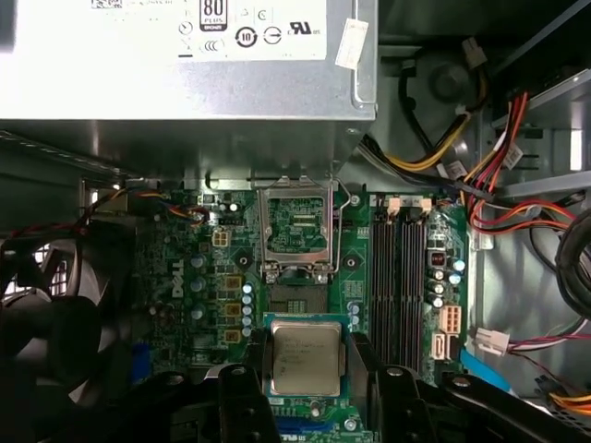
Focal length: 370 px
Give a pixel on the cpu, and its distance along the optical axis in cm.
Answer: (305, 358), 15.9 cm
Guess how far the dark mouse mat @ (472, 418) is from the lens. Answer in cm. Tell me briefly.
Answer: I can't see the dark mouse mat here.
What's the distance to the socket @ (297, 299) from the camera position? Answer in cm. Tell me briefly.
Answer: Roughly 25.4 cm.
Checking: how far is the motherboard @ (213, 278) from my camera right now? Answer in cm. Tell me briefly.
Answer: About 25.7 cm.
How far away from the viewer does the power supply @ (186, 75) sit? Answer in cm. Tell me briefly.
Answer: Looks like 11.4 cm.
Depth difference? the surface at (303, 134) vs. the surface at (498, 409). Answer in cm. Tell me briefly.
Answer: The gap is 4.3 cm.
